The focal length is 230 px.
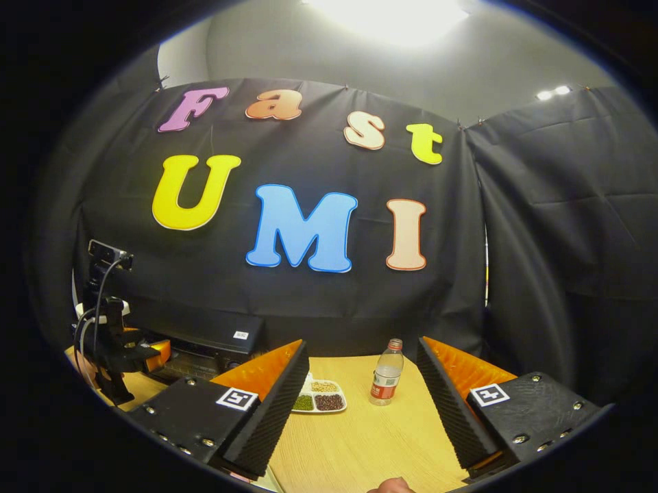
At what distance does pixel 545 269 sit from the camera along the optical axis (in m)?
0.50

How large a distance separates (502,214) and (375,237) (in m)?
0.59

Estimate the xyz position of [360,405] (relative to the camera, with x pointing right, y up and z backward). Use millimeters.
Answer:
(57, -429, -385)

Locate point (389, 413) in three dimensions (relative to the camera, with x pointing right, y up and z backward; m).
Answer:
(0.119, -0.433, -0.342)

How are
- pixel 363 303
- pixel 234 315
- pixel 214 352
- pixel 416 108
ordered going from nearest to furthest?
pixel 214 352 → pixel 234 315 → pixel 363 303 → pixel 416 108

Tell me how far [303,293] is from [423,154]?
79.9cm

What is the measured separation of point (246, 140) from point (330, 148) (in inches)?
12.27

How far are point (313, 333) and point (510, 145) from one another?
121.5cm

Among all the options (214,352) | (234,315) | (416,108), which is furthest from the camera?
(416,108)

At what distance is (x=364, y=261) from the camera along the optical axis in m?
0.70

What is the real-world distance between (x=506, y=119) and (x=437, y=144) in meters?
0.43

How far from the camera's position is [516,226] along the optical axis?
2.108 ft

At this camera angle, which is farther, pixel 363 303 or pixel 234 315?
pixel 363 303

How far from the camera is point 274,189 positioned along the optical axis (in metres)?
0.66

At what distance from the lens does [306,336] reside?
0.64 metres

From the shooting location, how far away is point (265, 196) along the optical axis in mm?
652

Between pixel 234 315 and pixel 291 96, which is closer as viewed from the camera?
pixel 234 315

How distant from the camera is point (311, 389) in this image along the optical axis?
44.1cm

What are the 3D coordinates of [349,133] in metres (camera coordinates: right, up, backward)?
(0.063, 0.496, -0.742)

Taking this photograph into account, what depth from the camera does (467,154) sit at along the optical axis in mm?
851

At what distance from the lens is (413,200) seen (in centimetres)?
76.8

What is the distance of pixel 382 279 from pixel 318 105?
82.8 cm
